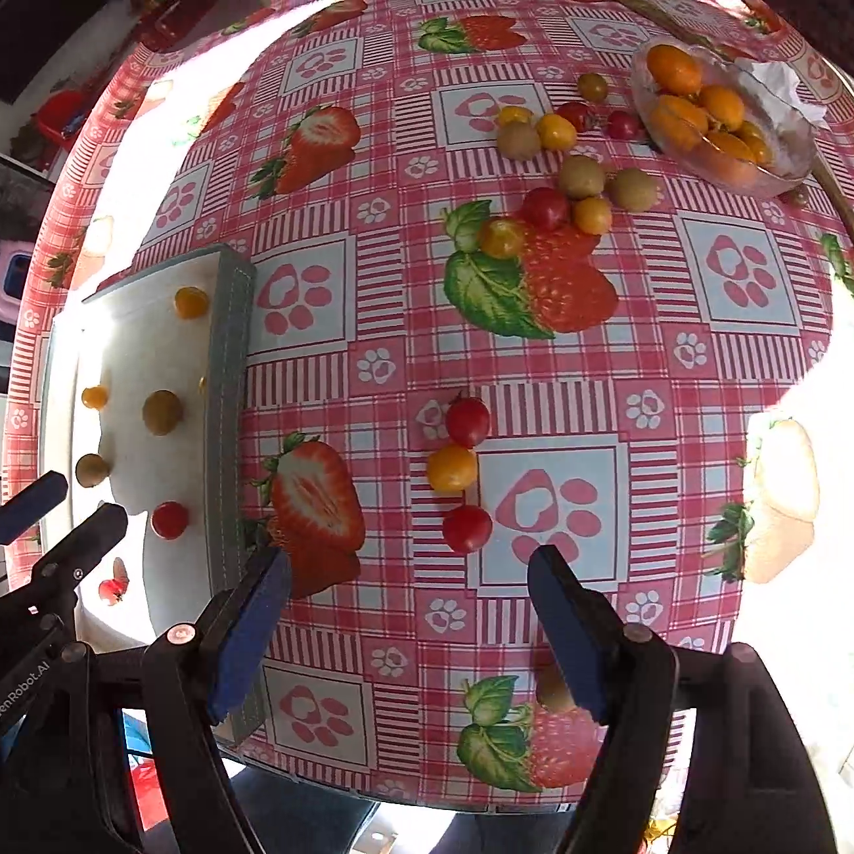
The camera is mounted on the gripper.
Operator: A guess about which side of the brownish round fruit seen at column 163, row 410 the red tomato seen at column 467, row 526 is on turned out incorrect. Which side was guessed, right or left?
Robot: left
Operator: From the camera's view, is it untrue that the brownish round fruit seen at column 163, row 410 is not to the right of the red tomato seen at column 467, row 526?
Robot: no
